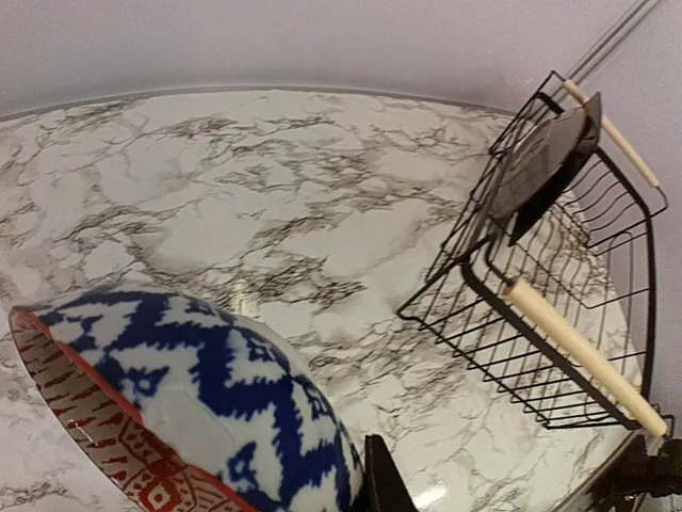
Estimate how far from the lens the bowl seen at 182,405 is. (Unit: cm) 4.8 cm, roughly.
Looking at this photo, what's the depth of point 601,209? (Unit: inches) It's about 24.2 in away.
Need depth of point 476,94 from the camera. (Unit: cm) I'd estimate 64.5 cm.
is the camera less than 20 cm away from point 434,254 nope
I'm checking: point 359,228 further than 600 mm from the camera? nope
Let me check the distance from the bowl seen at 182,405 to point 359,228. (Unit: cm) Somewhere around 40.0 cm.
